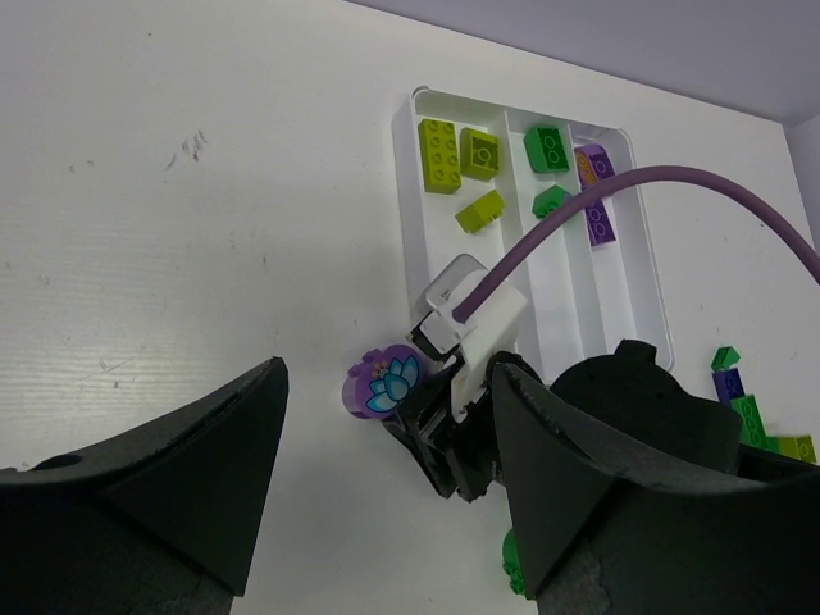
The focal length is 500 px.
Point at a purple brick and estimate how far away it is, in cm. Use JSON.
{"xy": [727, 381], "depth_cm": 57.1}
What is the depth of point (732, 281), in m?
0.636
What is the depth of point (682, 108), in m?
0.673
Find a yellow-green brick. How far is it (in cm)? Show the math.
Location: (437, 135)
Endpoints: (435, 120), (443, 192)
Apparent size = sqrt((443 - 435)^2 + (192 - 120)^2) = 72 px
Physical size: about 6.7 cm
Depth = focal length * physical size / apparent size = 500 * 6.7 / 72 = 46.5 cm
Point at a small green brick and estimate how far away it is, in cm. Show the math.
Location: (479, 146)
Endpoints: (480, 131), (480, 178)
Apparent size = 178 - 131 = 47 px
Physical size: about 4.5 cm
Depth = focal length * physical size / apparent size = 500 * 4.5 / 47 = 47.9 cm
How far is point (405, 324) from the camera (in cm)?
42.8
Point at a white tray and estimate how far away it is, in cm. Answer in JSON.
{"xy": [593, 297], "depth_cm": 48.8}
